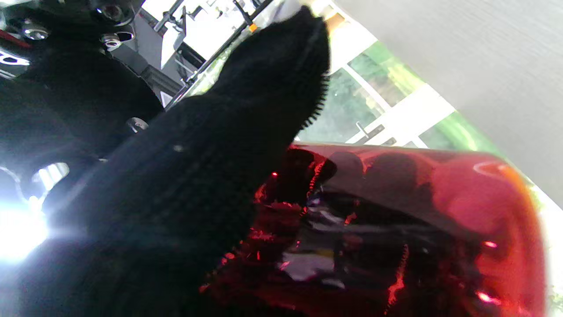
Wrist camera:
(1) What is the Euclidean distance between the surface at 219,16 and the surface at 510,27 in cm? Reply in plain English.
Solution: Just about 229.6cm.
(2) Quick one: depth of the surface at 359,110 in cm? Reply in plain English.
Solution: Looks like 57.2cm.
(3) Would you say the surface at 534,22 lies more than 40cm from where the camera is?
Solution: no
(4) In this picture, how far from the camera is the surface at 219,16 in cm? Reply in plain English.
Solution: Its depth is about 207.5cm.
